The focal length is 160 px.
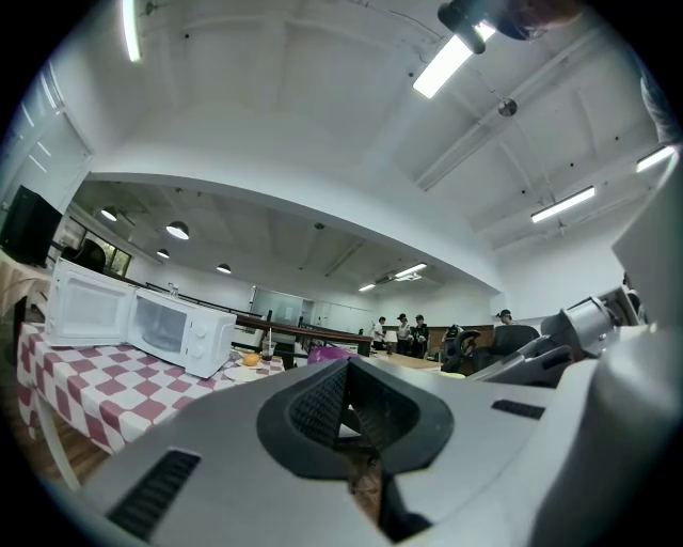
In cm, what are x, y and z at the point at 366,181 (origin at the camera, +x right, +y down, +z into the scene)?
(30.5, -124.5, 193.7)

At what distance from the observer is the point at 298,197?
1.530 m

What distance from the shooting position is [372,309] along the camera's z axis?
5.429 meters

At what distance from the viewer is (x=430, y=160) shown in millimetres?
1976

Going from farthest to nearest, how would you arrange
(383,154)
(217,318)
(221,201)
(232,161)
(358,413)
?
(221,201)
(383,154)
(232,161)
(217,318)
(358,413)

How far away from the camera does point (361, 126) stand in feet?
5.649

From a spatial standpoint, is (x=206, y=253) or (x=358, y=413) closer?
(x=358, y=413)

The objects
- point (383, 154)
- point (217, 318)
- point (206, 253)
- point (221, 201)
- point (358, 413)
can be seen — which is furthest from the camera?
point (206, 253)

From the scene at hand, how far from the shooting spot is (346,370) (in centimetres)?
9.7

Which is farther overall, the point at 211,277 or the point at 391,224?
the point at 211,277

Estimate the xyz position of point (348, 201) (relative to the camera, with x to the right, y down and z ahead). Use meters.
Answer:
(0.057, -0.849, 1.748)

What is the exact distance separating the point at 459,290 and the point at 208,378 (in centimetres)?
504.2

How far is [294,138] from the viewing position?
1.673 m

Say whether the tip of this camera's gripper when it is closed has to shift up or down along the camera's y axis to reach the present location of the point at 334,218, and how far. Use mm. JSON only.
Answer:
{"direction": "up", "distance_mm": 659}

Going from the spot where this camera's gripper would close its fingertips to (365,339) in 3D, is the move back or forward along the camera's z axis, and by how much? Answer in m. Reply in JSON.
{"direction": "forward", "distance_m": 1.363}

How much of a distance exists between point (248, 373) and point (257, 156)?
6.793ft

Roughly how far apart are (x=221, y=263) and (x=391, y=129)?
5565 mm

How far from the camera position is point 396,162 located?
7.014 ft

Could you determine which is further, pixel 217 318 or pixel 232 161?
pixel 232 161

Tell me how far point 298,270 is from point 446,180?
466.8 cm

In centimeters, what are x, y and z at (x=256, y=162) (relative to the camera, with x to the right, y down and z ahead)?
(-96.0, -124.7, 144.4)

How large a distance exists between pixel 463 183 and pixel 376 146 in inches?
59.62

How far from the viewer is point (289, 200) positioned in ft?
4.879

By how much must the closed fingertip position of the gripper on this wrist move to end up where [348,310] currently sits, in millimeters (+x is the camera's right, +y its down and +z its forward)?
(158, 1105, 5143)

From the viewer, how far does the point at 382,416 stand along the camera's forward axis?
0.219 ft

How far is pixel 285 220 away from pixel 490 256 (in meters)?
4.556

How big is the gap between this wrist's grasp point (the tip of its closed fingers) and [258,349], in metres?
1.257
